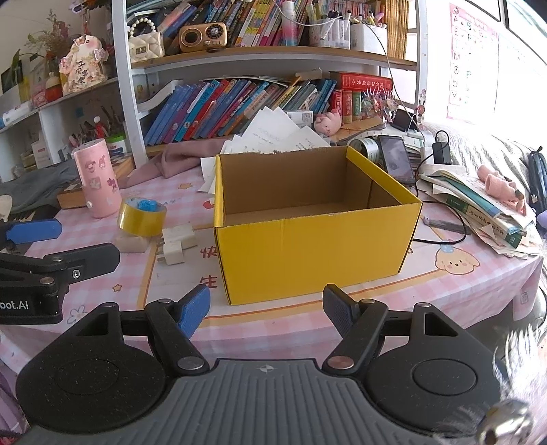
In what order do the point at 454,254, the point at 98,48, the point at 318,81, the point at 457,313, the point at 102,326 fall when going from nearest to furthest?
the point at 102,326
the point at 457,313
the point at 454,254
the point at 98,48
the point at 318,81

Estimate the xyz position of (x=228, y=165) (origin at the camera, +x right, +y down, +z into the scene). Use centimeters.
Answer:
(-5.9, -10.5, 41.9)

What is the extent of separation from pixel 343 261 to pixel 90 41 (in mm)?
874

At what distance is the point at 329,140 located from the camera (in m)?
0.702

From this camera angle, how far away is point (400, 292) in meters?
0.302

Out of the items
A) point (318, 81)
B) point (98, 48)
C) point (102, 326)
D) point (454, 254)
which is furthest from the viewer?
point (318, 81)

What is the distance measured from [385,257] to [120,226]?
0.405 m

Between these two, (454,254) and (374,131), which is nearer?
(454,254)

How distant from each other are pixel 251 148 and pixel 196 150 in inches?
6.03

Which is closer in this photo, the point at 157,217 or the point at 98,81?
the point at 157,217

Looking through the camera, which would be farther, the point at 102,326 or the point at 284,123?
the point at 284,123

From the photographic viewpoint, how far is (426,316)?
0.248 feet

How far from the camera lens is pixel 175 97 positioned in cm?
70.6

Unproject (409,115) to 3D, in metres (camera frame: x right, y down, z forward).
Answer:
(0.469, -0.363, 0.674)

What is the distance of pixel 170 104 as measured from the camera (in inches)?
28.28

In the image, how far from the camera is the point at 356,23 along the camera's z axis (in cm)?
54.4

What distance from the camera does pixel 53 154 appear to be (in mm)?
713

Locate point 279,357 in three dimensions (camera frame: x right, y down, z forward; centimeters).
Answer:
(1.8, 15.7, 28.3)

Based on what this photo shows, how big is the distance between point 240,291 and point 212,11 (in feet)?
2.594

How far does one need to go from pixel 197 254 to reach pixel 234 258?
0.146 metres

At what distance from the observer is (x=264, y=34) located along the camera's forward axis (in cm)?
62.3

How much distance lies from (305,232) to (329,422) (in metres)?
0.221

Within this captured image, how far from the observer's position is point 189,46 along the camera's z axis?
1.856ft
